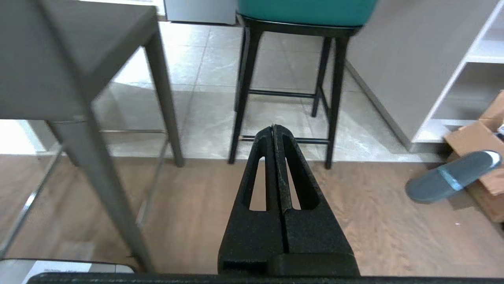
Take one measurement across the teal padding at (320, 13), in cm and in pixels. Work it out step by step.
Physical span ≈ 34.9 cm
Edge pixels: (239, 13), (371, 13)
Apparent span = 371 - 239 = 132 px
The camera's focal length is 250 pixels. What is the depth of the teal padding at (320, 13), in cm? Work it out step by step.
Distance from the camera = focal length · physical span / apparent span = 250 · 34.9 / 132 = 66.1 cm
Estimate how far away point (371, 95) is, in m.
1.39
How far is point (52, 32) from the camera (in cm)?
27.5
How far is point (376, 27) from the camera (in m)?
1.31
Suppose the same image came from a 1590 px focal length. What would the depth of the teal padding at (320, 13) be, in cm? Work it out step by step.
Distance from the camera = focal length · physical span / apparent span = 1590 · 34.9 / 132 = 420.4 cm
